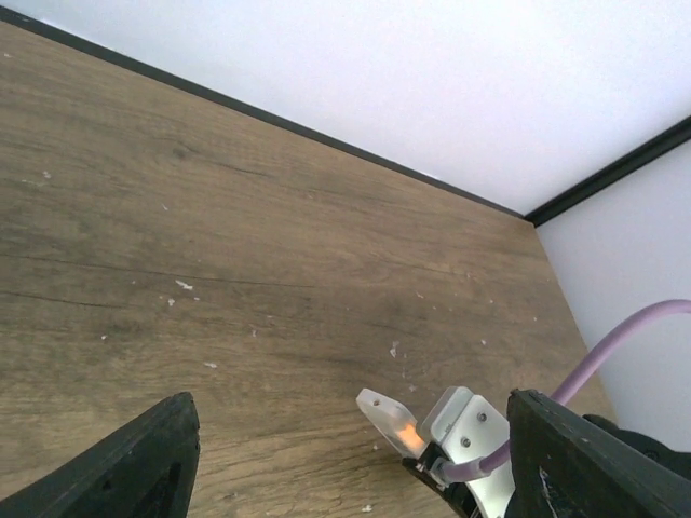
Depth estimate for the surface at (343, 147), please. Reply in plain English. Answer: From where the picture was taken, the surface at (343, 147) is about 0.629 m away.
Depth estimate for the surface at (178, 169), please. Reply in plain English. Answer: From where the picture was taken, the surface at (178, 169) is about 0.408 m away.
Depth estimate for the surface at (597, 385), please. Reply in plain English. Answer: From where the picture was taken, the surface at (597, 385) is about 0.734 m away.
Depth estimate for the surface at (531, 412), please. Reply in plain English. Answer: From where the picture was taken, the surface at (531, 412) is about 0.079 m away.
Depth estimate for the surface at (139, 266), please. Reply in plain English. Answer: From where the picture was taken, the surface at (139, 266) is about 0.340 m away.
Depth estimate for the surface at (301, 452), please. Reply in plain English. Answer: From where the picture was taken, the surface at (301, 452) is about 0.349 m away.
